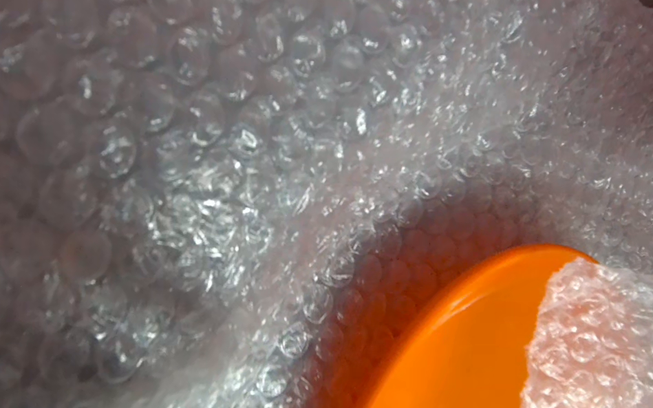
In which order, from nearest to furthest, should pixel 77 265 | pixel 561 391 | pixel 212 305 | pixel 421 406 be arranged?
pixel 77 265 < pixel 212 305 < pixel 421 406 < pixel 561 391

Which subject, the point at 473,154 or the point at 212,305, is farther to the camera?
the point at 473,154

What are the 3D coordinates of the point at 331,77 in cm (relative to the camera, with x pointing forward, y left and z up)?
(12.3, 0.0, 3.2)

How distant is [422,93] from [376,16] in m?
0.027

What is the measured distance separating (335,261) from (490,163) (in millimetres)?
65

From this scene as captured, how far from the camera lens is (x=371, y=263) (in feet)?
0.464

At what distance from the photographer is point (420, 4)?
0.137 metres

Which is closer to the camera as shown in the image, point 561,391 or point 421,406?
point 421,406

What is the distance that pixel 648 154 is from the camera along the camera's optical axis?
0.219 m

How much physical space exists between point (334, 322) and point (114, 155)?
0.076m

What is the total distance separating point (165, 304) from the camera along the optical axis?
0.107 meters

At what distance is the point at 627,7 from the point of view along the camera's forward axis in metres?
0.198

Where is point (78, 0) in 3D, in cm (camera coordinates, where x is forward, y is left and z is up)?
(8.5, 5.0, 3.9)

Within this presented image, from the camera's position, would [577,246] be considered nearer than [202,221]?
No

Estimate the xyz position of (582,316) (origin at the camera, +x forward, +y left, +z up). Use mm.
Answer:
(189, -91, -38)

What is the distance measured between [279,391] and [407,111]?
0.083 m

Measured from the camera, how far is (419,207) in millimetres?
149

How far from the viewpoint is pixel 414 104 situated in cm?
14.1

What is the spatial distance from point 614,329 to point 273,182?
0.158 metres

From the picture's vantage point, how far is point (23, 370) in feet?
0.296

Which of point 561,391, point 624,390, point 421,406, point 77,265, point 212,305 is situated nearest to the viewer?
point 77,265

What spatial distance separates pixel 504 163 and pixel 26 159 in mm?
144

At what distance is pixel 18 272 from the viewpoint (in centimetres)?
8.7
